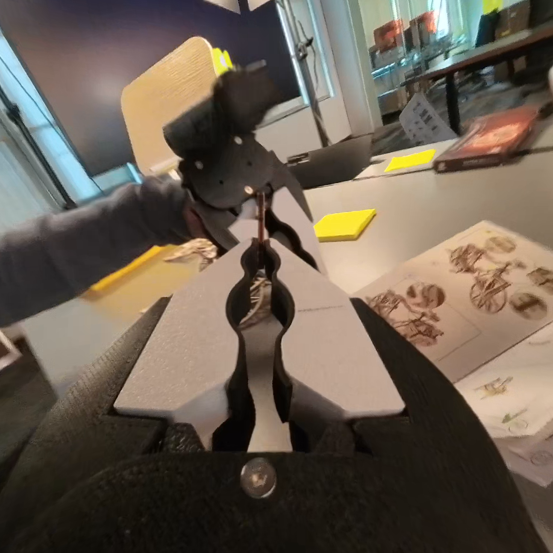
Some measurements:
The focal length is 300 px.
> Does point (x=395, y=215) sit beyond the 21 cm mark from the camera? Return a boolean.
True
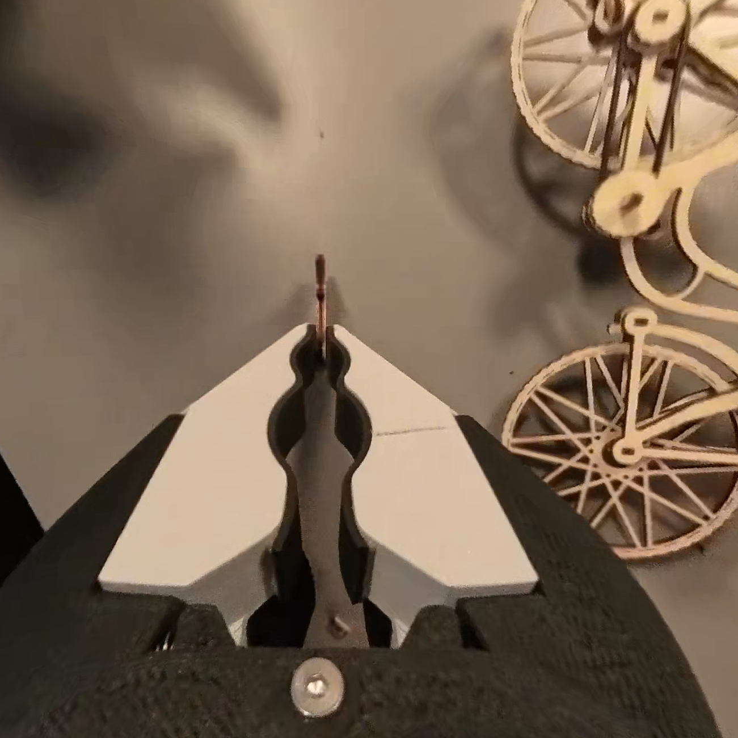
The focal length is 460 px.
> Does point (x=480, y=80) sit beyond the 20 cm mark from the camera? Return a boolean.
False
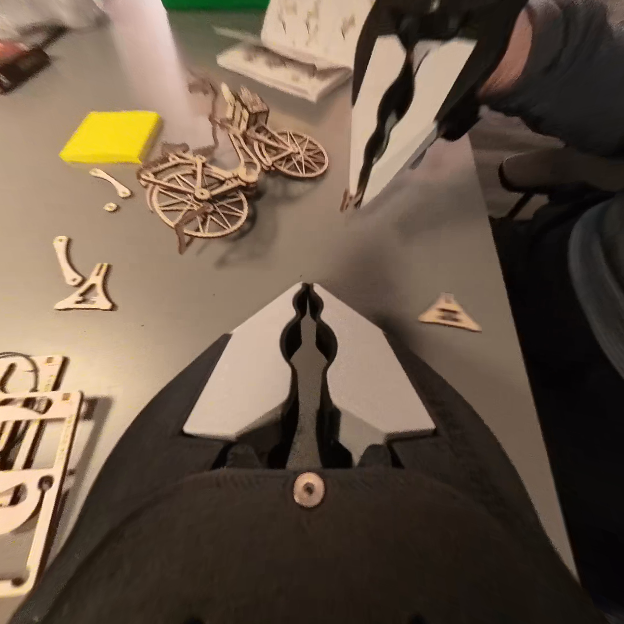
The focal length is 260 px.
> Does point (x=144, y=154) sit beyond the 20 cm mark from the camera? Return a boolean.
True
